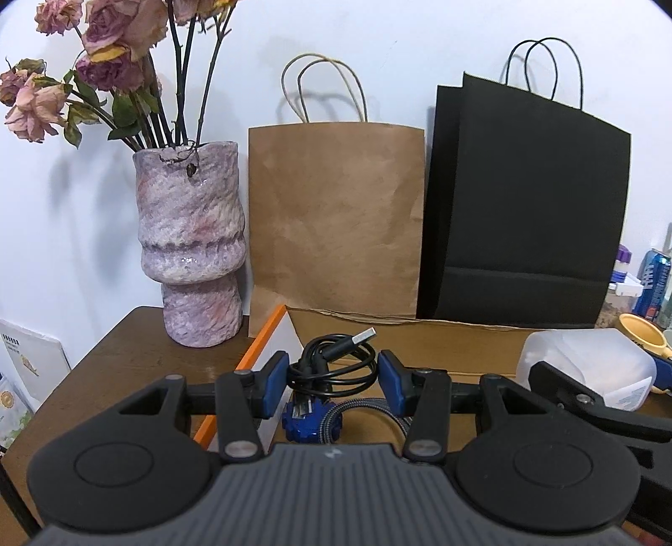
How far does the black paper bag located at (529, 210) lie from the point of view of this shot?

Roughly 28.2 cm from the viewpoint.

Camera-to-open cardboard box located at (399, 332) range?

Maybe 33.1 cm.

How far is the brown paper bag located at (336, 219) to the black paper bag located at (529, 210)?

Around 21.5 cm.

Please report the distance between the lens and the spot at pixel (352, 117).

It's 35.9 cm away.

